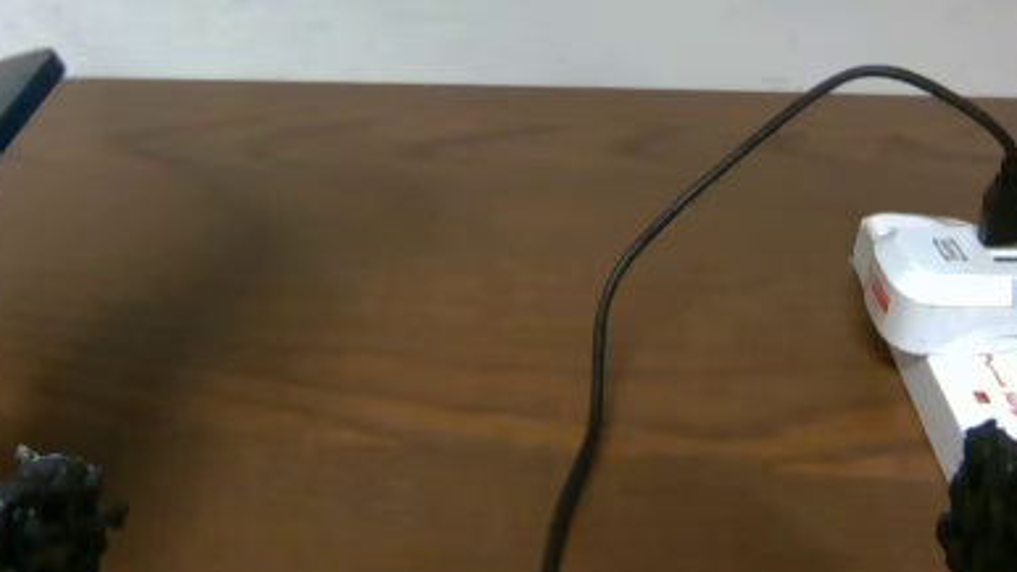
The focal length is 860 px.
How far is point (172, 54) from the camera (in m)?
0.652
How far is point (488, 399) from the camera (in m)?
0.348
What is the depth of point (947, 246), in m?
0.334
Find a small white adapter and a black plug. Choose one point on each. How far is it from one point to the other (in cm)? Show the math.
Small white adapter: pixel (968, 301), depth ~ 31.6 cm
Black plug: pixel (1010, 199), depth ~ 32.5 cm
Offset in the image plane ~ 4.4 cm
Depth offset = 32.5 - 31.6 = 0.9 cm
Total distance = sqrt(offset in the image plane**2 + depth offset**2) = sqrt(4.4**2 + 0.9**2) = 4.5 cm
